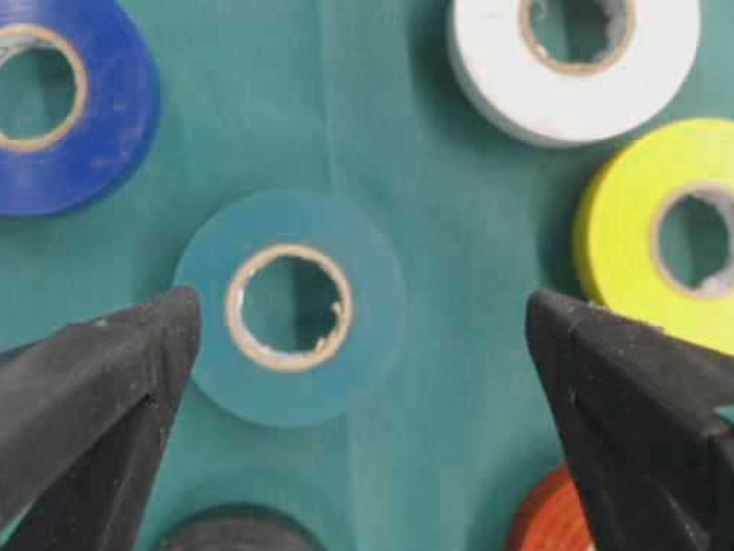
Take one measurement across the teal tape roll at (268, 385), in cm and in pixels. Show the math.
Real size ~ 7.3 cm
Opposite edges: (272, 191), (315, 422)
Apparent size = sqrt((315 - 272)**2 + (422 - 191)**2) = 235 px
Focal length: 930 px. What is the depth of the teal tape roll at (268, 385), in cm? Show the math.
Distance = focal length * real size / apparent size = 930 * 7.3 / 235 = 28.9 cm
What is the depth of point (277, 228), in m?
0.293
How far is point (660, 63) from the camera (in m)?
0.293
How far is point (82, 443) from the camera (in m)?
0.112
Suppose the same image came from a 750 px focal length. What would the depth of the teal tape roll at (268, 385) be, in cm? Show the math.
Distance = focal length * real size / apparent size = 750 * 7.3 / 235 = 23.3 cm
